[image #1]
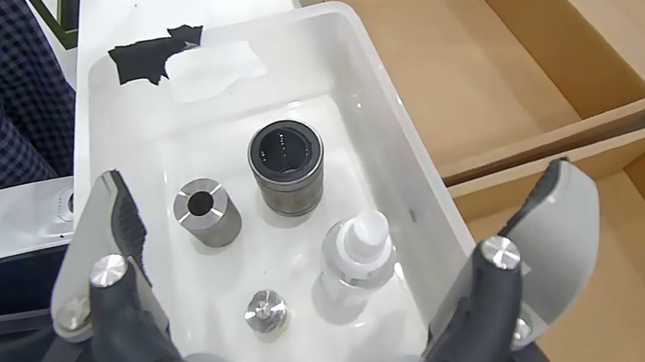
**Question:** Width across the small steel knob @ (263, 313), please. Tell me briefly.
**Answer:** roughly 2.6 cm

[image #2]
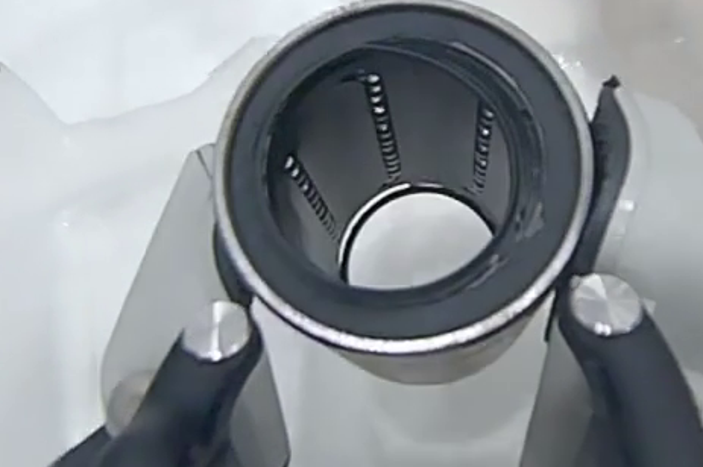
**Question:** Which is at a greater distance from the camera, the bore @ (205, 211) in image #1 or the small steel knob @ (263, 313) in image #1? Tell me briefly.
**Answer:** The bore is further.

